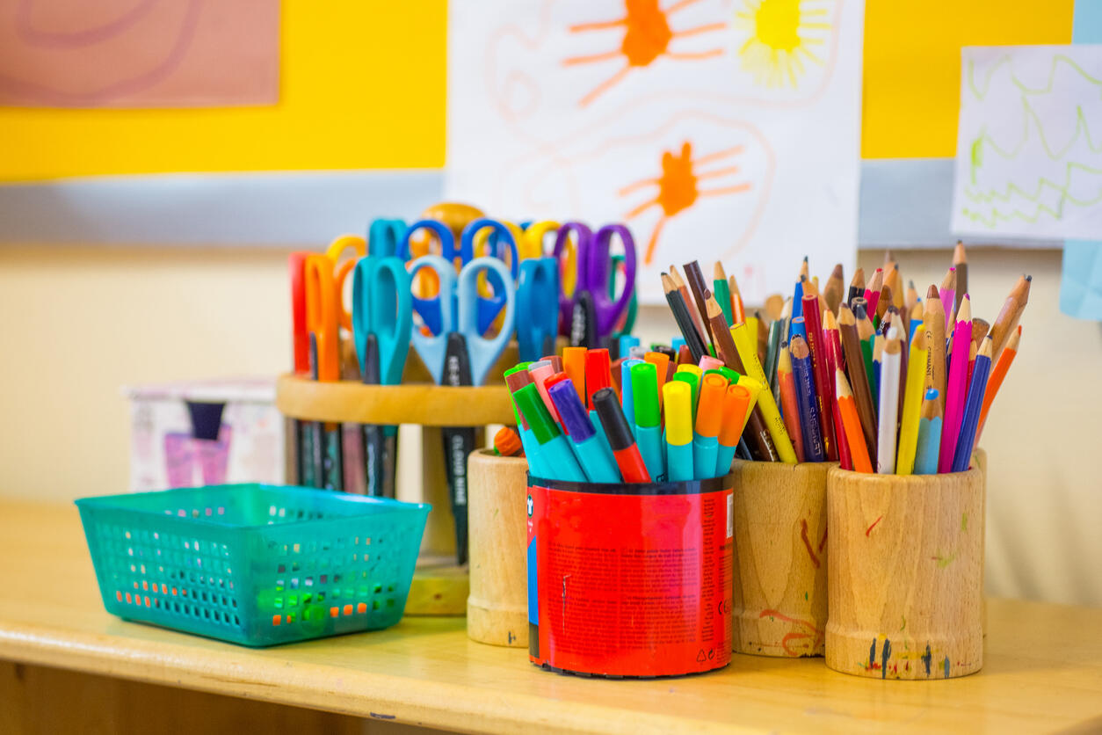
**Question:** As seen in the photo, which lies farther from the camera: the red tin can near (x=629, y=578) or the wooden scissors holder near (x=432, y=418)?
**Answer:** The wooden scissors holder

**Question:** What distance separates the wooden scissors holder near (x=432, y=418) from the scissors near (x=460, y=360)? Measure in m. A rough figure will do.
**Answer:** 0.04 m

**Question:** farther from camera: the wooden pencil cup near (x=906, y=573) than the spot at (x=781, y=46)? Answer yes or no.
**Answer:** No

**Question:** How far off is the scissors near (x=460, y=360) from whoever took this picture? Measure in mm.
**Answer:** 1043 mm

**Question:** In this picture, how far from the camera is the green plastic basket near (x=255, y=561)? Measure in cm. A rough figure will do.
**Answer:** 96 cm

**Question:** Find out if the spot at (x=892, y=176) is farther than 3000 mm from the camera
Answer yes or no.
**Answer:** No

